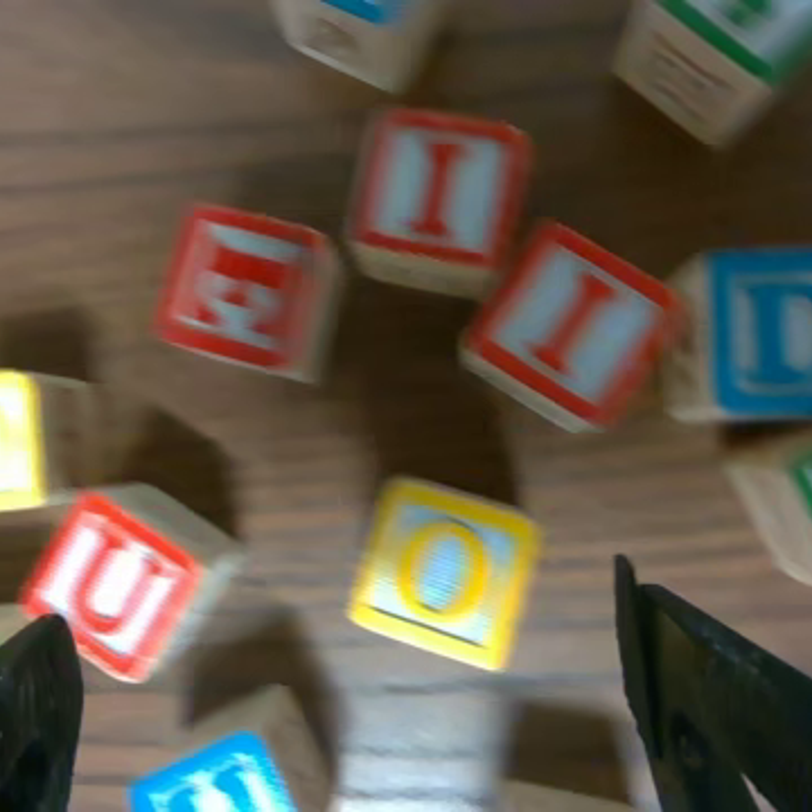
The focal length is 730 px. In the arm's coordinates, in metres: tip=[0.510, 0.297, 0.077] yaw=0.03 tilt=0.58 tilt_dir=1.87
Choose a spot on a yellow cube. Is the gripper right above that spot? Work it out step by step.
Yellow cube: at (445, 567)
Spot straight below the gripper: (374, 612)
Error right in the picture ≈ 0.013 m
Error up in the picture ≈ 0.010 m
Picture right, in the arm's axes = (cos(yaw), sin(yaw)) = (cos(0.03), sin(0.03)) = (1.000, 0.030)
Picture up, in the arm's axes = (-sin(yaw), cos(yaw)) = (-0.030, 1.000)
Move = error right · picture right + error up · picture up = 0.013 · (1.000, 0.030) + 0.010 · (-0.030, 1.000) = (0.013, 0.010) m
New position = tip + move = (0.510, 0.297) + (0.013, 0.010) = (0.523, 0.307) m
Length of the move = √(0.013² + 0.010²) = 0.016 m
Lined up (within 0.02 m)? 0.016 < 0.02, so yes
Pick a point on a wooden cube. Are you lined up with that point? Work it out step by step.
Wooden cube: at (445, 161)
Spot straight below the gripper: (374, 612)
Error right in the picture ≈ 0.015 m
Error up in the picture ≈ 0.090 m
Picture right, in the arm's axes = (cos(yaw), sin(yaw)) = (cos(0.03), sin(0.03)) = (1.000, 0.030)
Picture up, in the arm's axes = (-sin(yaw), cos(yaw)) = (-0.030, 1.000)
Move = error right · picture right + error up · picture up = 0.015 · (1.000, 0.030) + 0.090 · (-0.030, 1.000) = (0.012, 0.090) m
New position = tip + move = (0.510, 0.297) + (0.012, 0.090) = (0.522, 0.387) m
Length of the move = √(0.012² + 0.090²) = 0.091 m
Lined up (within 0.02 m)? 0.091 ≥ 0.02, so no
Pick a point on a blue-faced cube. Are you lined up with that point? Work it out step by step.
Blue-faced cube: at (781, 357)
Spot straight below the gripper: (374, 612)
Error right in the picture ≈ 0.075 m
Error up in the picture ≈ 0.049 m
Picture right, in the arm's axes = (cos(yaw), sin(yaw)) = (cos(0.03), sin(0.03)) = (1.000, 0.030)
Picture up, in the arm's axes = (-sin(yaw), cos(yaw)) = (-0.030, 1.000)
Move = error right · picture right + error up · picture up = 0.075 · (1.000, 0.030) + 0.049 · (-0.030, 1.000) = (0.074, 0.051) m
New position = tip + move = (0.510, 0.297) + (0.074, 0.051) = (0.584, 0.348) m
Length of the move = √(0.074² + 0.051²) = 0.090 m
Lined up (within 0.02 m)? 0.090 ≥ 0.02, so no
